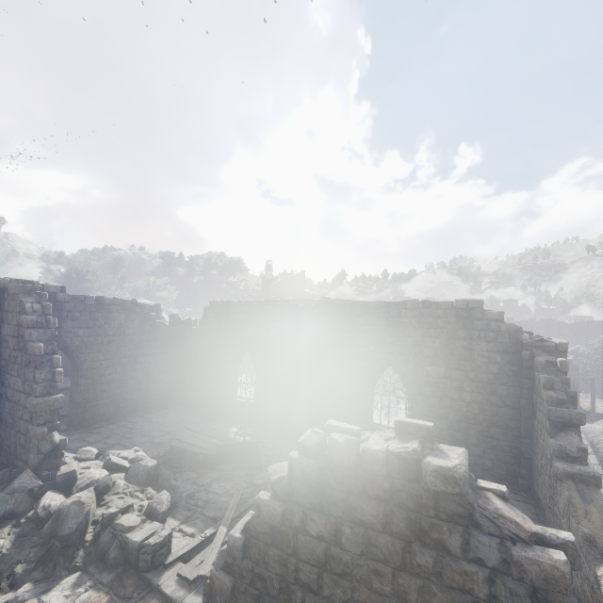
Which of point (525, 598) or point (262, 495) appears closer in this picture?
point (525, 598)

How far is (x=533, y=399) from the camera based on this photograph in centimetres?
1068

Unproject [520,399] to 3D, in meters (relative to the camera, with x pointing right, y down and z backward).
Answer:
(8.24, 3.67, -11.34)

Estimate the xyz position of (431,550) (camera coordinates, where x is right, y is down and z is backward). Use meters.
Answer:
(1.75, 3.35, -4.05)

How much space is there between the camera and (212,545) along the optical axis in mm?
7352

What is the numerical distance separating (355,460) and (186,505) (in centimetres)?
754

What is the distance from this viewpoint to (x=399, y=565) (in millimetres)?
4219

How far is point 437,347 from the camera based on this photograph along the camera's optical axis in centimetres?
1292

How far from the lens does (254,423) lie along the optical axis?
55.0ft

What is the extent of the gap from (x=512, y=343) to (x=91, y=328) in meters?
19.3

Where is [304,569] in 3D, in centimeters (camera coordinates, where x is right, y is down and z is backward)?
(5, 430, -484)

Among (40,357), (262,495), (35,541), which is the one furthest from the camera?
(40,357)

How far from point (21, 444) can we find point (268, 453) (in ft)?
27.7

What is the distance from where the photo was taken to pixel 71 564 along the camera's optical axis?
680 centimetres

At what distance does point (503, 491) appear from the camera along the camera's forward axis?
4.12 m

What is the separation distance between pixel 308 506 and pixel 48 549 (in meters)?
6.60

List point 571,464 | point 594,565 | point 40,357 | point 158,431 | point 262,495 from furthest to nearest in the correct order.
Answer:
point 158,431 > point 40,357 > point 571,464 > point 594,565 > point 262,495

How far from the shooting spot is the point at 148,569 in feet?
21.8

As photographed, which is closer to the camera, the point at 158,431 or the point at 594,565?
the point at 594,565

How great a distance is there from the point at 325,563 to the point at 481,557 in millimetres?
2268

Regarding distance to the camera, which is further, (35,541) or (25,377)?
(25,377)

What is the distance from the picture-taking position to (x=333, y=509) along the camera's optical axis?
4.70 metres

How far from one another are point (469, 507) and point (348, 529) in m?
1.80
